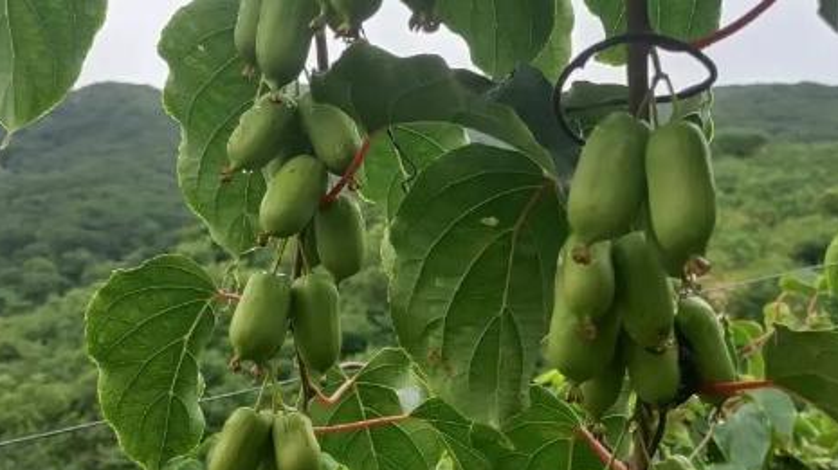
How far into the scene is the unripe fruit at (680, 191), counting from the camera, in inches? 17.2
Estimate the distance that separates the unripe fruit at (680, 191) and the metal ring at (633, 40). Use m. 0.050
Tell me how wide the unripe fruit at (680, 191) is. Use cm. 1.5
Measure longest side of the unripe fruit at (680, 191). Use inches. 1.4
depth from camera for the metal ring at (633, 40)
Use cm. 46.5
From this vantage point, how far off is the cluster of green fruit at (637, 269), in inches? 17.9
